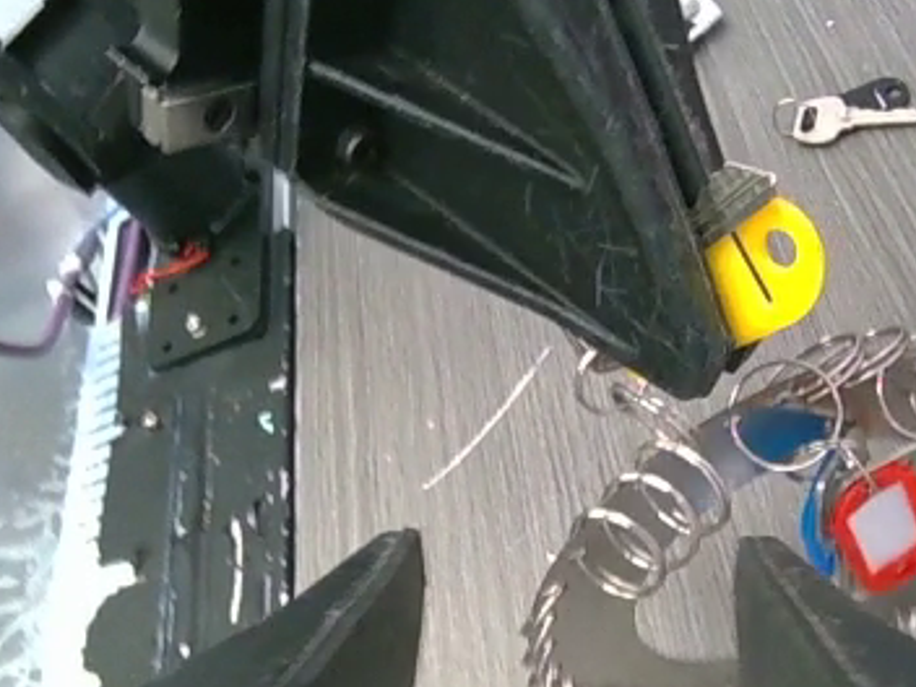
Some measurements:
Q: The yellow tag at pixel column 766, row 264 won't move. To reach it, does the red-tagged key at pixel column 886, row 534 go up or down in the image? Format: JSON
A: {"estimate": "up"}
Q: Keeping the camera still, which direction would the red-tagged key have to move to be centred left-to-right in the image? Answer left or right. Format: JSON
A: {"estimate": "left"}
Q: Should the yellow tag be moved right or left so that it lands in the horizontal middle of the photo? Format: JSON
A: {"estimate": "left"}
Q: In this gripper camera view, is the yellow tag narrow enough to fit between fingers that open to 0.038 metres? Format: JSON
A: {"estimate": true}
